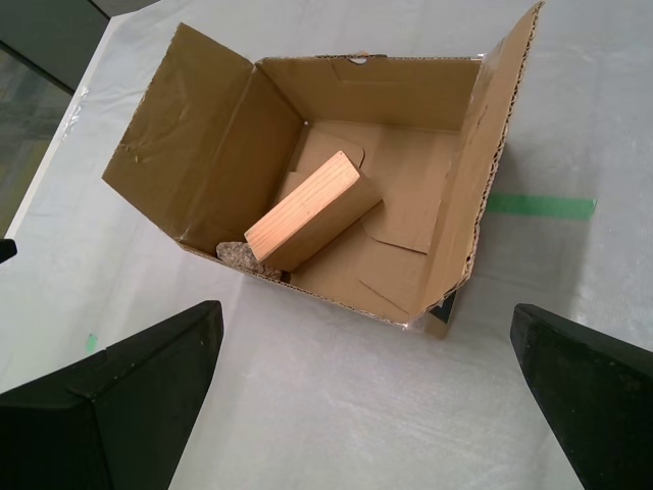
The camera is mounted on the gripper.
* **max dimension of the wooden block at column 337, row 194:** 12.2 centimeters.
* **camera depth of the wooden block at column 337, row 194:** 34.6 centimeters.
